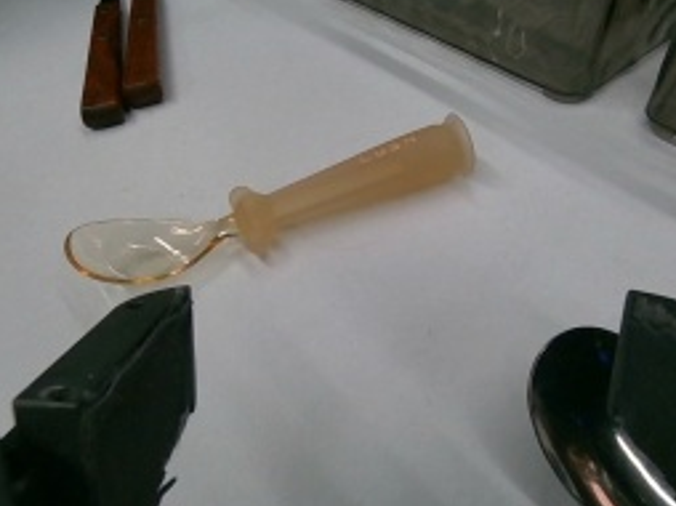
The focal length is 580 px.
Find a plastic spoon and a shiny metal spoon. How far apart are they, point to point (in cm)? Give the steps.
Plastic spoon: at (123, 251), depth ~ 18.7 cm
Shiny metal spoon: at (610, 480), depth ~ 11.3 cm
Gap in the image plane ~ 13.3 cm
Depth gap = 18.7 - 11.3 = 7.4 cm
Straight-line distance = sqrt(gap in the image plane**2 + depth gap**2) = sqrt(13.3**2 + 7.4**2) = 15.2 cm
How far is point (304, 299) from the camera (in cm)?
16.9
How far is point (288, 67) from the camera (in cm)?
25.1
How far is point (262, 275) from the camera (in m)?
0.177
